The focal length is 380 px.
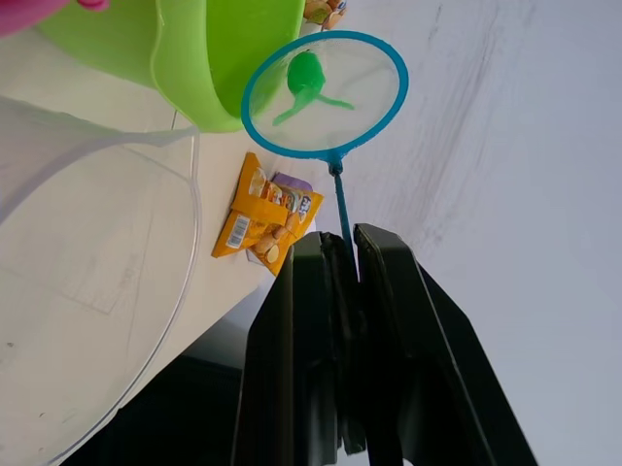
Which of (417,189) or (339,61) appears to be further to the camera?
(417,189)

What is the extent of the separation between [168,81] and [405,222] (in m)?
0.63

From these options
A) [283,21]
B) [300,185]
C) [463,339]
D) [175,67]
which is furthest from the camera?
[300,185]

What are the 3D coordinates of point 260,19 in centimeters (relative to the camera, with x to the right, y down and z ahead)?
(-2.9, -12.0, 21.7)

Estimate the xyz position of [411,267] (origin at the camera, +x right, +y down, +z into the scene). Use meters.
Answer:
(0.018, 0.007, 0.070)

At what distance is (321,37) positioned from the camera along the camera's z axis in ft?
0.61

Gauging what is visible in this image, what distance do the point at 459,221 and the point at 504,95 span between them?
235mm

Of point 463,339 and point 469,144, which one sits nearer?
point 463,339

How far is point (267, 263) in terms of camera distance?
0.54 meters

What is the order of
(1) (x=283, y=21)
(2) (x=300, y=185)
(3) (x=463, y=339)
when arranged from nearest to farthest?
(3) (x=463, y=339)
(1) (x=283, y=21)
(2) (x=300, y=185)

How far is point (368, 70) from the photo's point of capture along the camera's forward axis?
0.590 feet

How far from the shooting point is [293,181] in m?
0.63

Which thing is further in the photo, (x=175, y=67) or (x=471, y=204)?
(x=471, y=204)

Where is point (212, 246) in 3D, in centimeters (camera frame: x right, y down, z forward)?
(-12.6, 2.1, 48.8)

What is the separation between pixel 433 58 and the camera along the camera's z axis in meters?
0.67

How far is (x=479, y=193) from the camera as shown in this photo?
2.304 feet

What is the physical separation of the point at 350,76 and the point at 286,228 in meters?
0.36

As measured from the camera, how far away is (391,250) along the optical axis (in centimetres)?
7.3

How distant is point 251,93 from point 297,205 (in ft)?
1.20

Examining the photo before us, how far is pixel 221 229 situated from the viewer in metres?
0.50

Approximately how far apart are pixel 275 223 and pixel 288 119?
0.34 meters

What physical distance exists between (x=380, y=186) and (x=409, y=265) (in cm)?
67.3

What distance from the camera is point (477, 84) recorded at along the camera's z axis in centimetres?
66.5
